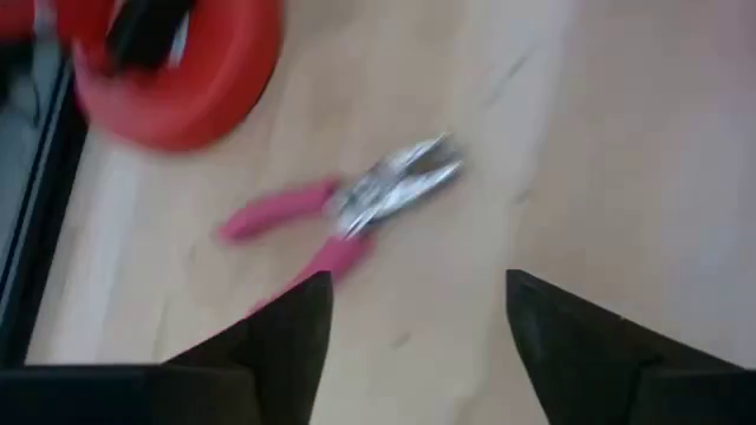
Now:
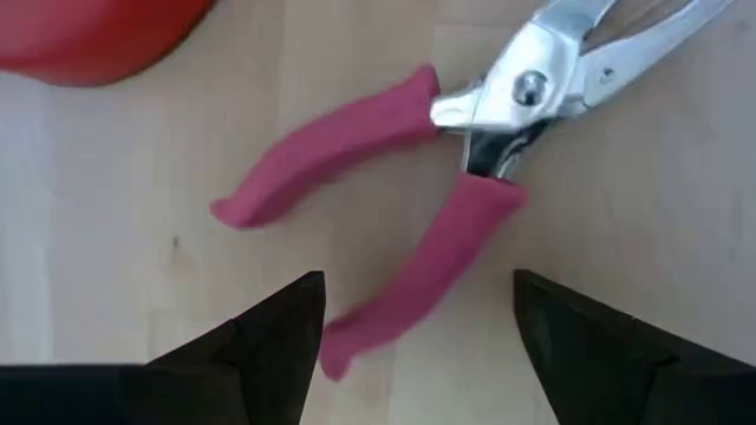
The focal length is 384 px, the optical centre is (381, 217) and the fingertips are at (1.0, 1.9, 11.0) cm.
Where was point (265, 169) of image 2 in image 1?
[238, 217]
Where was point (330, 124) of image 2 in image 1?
[274, 199]
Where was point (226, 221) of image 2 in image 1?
[215, 242]
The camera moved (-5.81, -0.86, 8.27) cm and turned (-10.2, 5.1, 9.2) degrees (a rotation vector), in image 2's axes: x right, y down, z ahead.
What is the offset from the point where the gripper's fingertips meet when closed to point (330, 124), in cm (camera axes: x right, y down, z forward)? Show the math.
Match in image 1: (274, 199)
Lens distortion: small
With the camera's turn undone = (274, 199) rotated by (10.2, -5.1, -9.2) degrees = (226, 149)
Parallax in x = 226 - 330 = -104 px
Pixels from centre = 226 - 381 = -155 px
Depth = (focal length * move right - pixels from centre * move ahead) / parallax = (384 * (-5.81) - (-155) * 8.27) / (-104) = (-2231.04 - (-1281.85)) / (-104) = -949.19 / (-104) = 9.1 cm
Right of the camera = (x - centre x) * depth / focal length = (330 - 381) * 9.1 / 384 = -1.2 cm
Down from the camera = (y - centre y) * depth / focal length = (124 - 217) * 9.1 / 384 = -2.2 cm
From the fingertips = (right, down, depth) - fingertips = (-1.2, -2.2, 9.1) - (1.0, 1.9, 11.0) = (-2.2, -4.1, -1.9) cm
Between the fingers? no
